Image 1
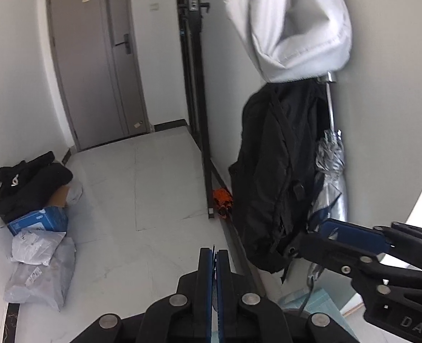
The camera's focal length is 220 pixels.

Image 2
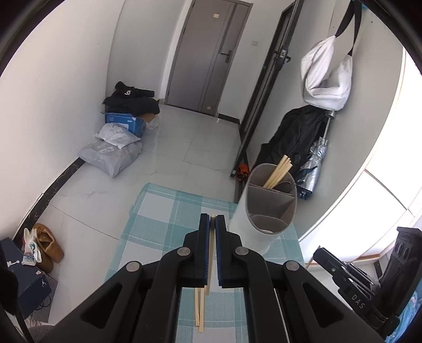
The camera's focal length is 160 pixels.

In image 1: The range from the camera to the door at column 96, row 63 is 1767 mm.
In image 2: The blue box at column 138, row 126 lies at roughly 1185 mm from the camera.
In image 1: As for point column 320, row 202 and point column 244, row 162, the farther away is point column 244, row 162.
